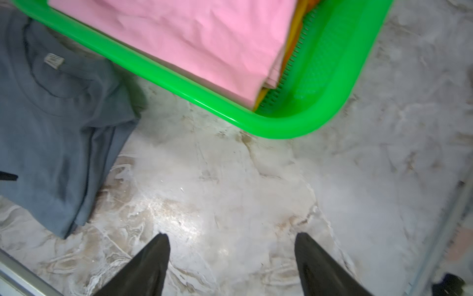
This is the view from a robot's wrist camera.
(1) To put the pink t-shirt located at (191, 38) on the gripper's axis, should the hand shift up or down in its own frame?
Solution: Up.
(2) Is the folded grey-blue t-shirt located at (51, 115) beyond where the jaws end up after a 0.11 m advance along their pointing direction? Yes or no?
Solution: Yes.
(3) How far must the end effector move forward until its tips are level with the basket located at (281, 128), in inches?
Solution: Approximately 3.0 in.
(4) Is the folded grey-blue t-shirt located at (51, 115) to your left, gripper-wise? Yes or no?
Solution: Yes.
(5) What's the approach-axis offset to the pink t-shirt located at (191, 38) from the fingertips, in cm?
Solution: Approximately 14.7 cm.
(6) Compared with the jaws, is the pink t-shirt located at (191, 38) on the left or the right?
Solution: Left.
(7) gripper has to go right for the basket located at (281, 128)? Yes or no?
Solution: Yes.
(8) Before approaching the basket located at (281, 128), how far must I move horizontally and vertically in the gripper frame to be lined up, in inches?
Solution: Right: 1.6 in, up: 1.4 in.
